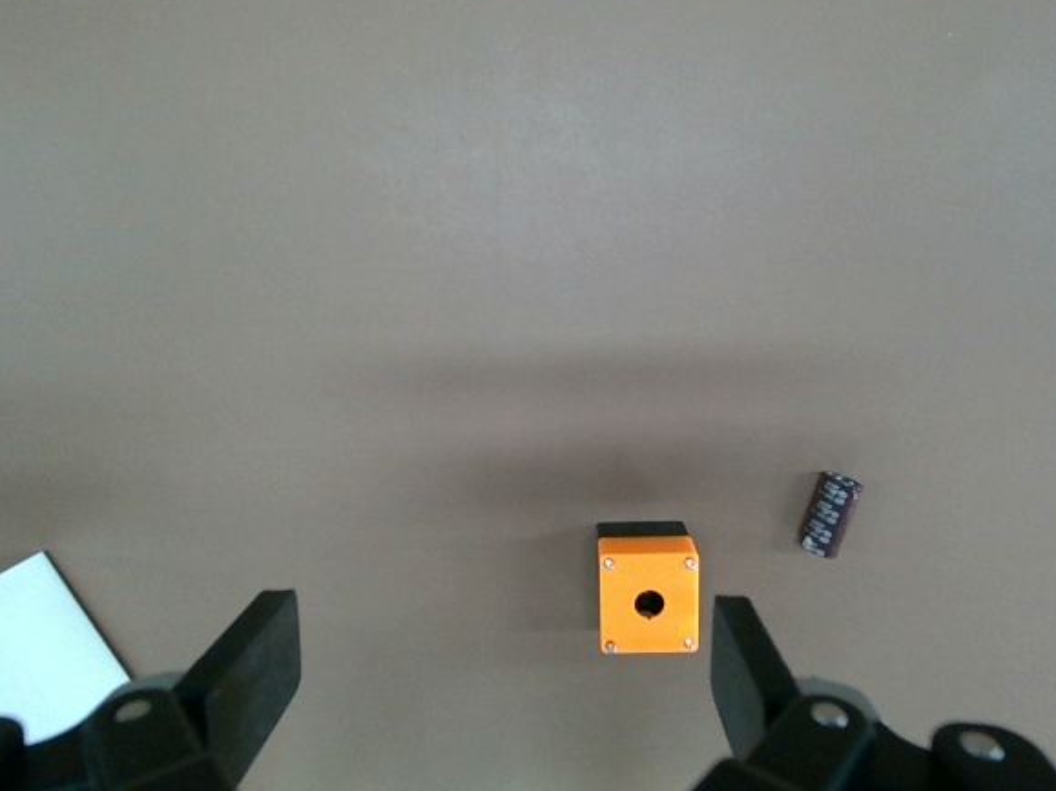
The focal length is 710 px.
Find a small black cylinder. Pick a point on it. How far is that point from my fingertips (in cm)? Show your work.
Where the fingertips would meet: at (512, 613), depth: about 16.4 cm
Small black cylinder: at (832, 514), depth: about 53.8 cm
Ahead = object depth - fingertip depth = 53.8 - 16.4 = 37.4 cm
Right of the fingertips: about 22.0 cm
Down from the fingertips: about 6.2 cm
Total distance = sqrt(ahead^2 + right^2 + down^2) = sqrt(37.4^2 + 22.0^2 + 6.2^2) = 43.8 cm
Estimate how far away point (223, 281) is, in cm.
54.3
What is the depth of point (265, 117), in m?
0.523
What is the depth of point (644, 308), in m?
0.540
